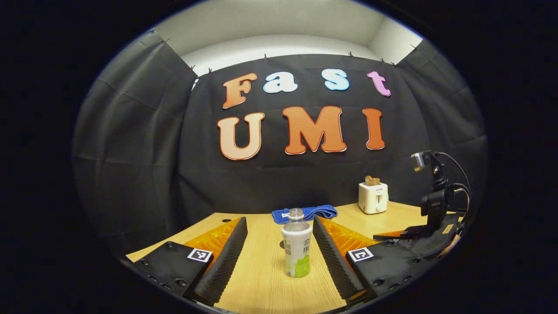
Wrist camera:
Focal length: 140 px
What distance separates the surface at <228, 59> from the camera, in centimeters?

I'd say 120.6 cm.

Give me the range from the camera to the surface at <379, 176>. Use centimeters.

Depth: 72.3 cm.

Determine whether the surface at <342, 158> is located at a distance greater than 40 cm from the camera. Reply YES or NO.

YES

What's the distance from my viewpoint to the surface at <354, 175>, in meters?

Roughly 0.751 m from the viewpoint.

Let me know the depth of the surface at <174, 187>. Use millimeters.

I'd estimate 657 mm.

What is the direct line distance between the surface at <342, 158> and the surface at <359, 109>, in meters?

I get 0.411 m.

